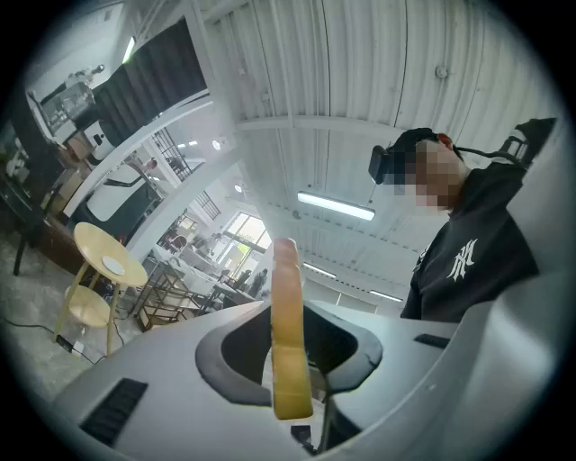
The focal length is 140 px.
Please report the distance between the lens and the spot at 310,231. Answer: roughly 330.9cm
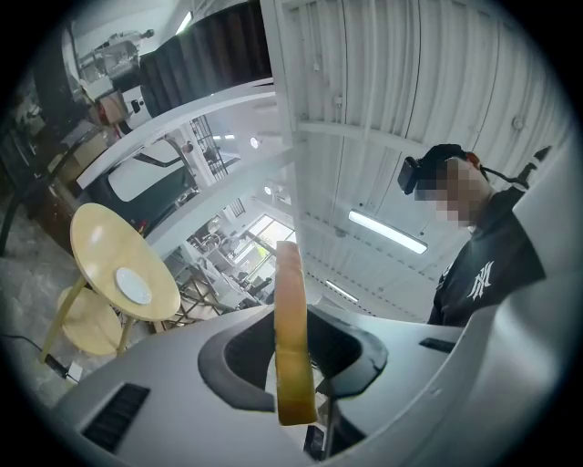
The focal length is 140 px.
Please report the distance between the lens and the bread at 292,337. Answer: roughly 7.5cm
